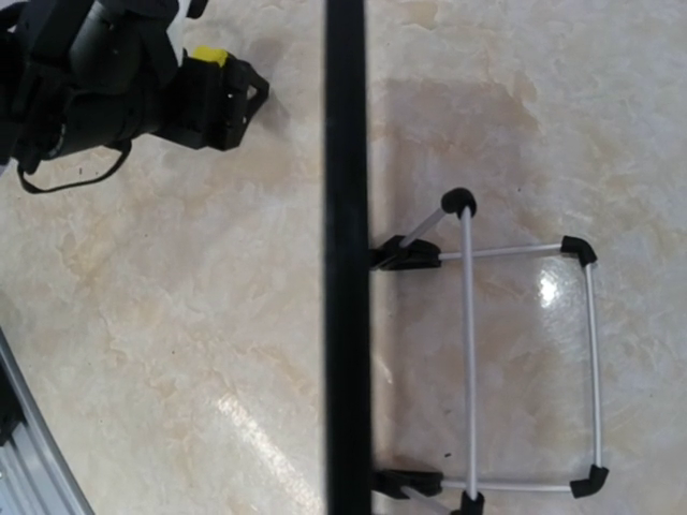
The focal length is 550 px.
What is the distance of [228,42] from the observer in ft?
1.64

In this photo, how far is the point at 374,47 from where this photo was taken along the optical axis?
0.43 m

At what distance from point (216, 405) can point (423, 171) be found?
0.783ft

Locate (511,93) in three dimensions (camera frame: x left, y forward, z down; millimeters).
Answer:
(-125, 377, -118)

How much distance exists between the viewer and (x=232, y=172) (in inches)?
18.12

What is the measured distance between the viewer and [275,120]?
45.5 cm

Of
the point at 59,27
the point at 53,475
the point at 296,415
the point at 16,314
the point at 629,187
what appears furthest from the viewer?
the point at 16,314

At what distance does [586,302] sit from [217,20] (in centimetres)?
42.6

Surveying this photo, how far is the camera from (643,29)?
34.7 centimetres

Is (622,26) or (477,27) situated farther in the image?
(477,27)

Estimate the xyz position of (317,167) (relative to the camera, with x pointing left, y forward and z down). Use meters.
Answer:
(0.017, 0.428, -0.071)

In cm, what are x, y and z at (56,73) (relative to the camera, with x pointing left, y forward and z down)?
(15.2, 26.7, -9.9)

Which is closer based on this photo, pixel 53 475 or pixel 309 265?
pixel 309 265

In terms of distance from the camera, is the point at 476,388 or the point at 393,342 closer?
the point at 476,388

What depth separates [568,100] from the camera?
36.0cm

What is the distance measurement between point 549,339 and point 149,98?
11.98 inches

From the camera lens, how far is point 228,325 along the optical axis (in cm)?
42.7

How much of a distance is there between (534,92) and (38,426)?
536 mm

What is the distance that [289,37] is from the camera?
18.53 inches

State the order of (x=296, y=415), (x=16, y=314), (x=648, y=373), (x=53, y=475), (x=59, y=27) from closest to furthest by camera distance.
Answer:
(x=59, y=27)
(x=648, y=373)
(x=296, y=415)
(x=53, y=475)
(x=16, y=314)

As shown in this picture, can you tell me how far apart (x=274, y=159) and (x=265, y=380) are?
178 mm

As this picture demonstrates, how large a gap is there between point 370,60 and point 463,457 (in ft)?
1.01

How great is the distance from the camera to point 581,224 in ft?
1.11
